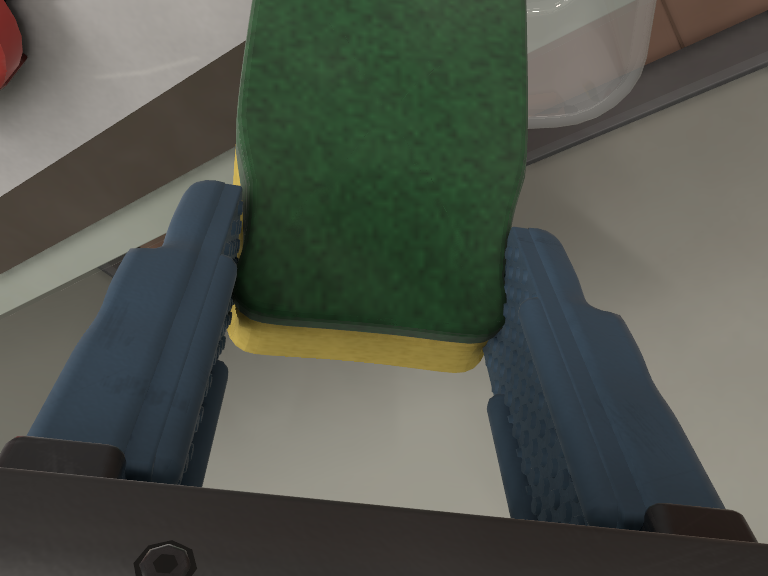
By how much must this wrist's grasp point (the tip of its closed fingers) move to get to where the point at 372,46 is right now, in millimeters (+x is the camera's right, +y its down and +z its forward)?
(1, -49, 11)

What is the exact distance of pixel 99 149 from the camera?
14.10 inches

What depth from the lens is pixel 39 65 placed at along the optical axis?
321 millimetres

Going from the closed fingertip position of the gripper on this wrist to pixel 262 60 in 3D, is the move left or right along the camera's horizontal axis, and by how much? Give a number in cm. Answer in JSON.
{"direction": "left", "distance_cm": 2.3}

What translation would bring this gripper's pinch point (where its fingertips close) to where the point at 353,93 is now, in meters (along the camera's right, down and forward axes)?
(-0.003, -0.037, 0.006)

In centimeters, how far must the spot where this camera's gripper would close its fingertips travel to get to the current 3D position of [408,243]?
1.1

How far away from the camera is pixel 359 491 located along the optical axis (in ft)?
3.359

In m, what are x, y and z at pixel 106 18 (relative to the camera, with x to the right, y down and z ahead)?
(-0.114, -0.111, 0.300)

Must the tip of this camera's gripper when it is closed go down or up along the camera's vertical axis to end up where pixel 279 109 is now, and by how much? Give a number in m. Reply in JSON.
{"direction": "up", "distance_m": 0.033}

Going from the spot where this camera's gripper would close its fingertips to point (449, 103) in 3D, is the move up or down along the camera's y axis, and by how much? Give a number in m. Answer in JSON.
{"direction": "up", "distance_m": 0.036}

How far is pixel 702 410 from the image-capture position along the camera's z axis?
2.635ft

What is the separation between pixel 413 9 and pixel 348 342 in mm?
79

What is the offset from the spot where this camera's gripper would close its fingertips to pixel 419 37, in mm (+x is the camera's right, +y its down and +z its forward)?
(11, -52, 14)

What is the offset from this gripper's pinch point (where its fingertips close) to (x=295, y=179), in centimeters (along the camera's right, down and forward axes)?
(-1.5, -1.7, -0.4)

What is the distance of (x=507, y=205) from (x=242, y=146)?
56mm

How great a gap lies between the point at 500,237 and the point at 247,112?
59 mm

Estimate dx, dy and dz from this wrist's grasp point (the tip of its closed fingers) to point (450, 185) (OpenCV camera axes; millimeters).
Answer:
(17, -17, 1)

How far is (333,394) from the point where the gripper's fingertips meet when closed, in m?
1.031

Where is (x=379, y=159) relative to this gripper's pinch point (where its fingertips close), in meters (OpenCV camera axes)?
(0.002, -0.022, 0.001)

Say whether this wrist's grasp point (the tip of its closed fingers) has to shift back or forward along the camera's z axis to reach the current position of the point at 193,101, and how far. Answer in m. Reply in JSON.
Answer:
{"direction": "forward", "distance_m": 0.177}
